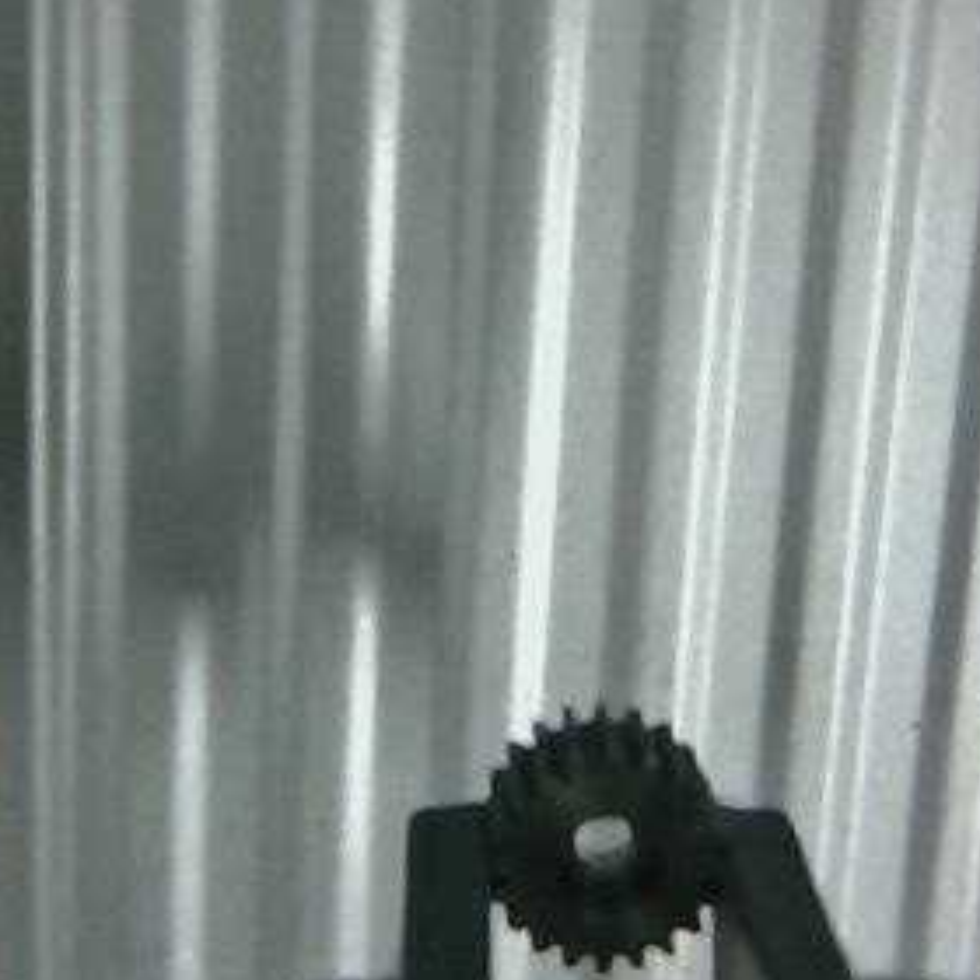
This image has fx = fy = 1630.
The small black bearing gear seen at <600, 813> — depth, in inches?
~5.8 in.
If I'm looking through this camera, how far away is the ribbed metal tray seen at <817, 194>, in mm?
~189 mm.
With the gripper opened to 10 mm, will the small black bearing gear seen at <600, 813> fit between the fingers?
No.
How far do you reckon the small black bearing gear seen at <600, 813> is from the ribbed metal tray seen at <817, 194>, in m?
~0.078 m.
